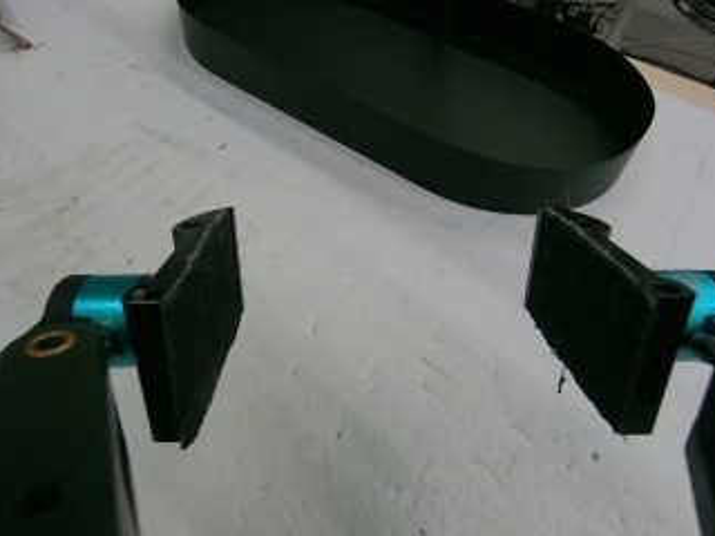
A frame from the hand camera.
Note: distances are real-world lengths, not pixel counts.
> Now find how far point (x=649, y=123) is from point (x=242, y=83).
Straight line: 8.5 inches.
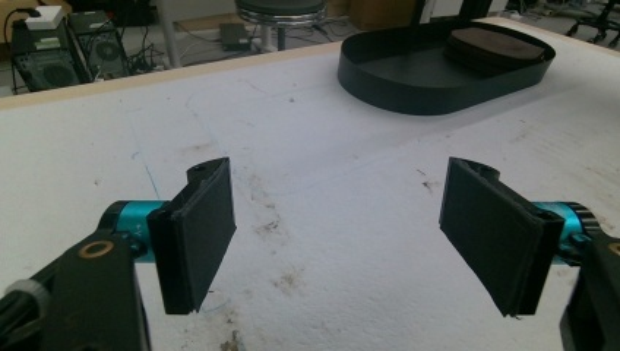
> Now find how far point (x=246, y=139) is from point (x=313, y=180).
Straight line: 2.9 inches.
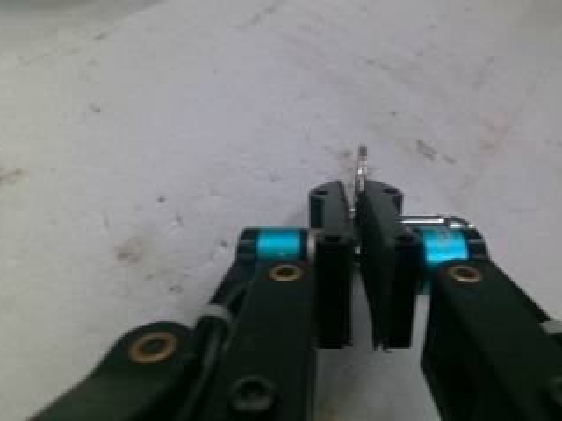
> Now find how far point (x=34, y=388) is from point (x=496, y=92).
Straight line: 7.6 inches.
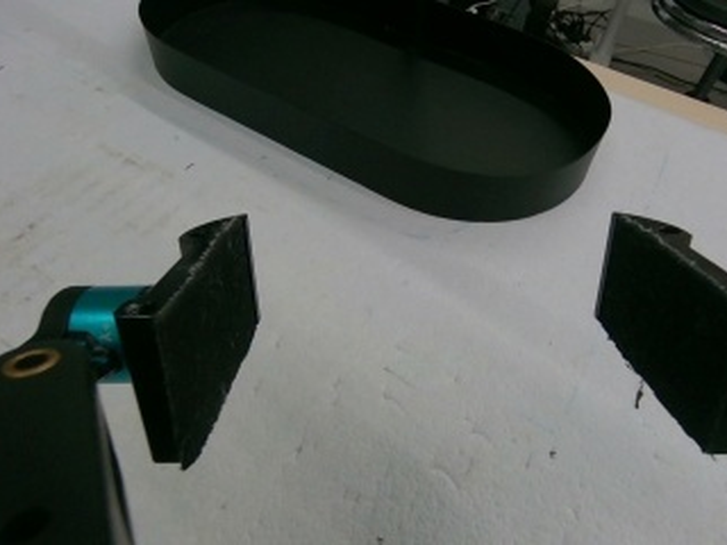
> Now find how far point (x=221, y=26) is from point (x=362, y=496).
Straight line: 13.1 inches.
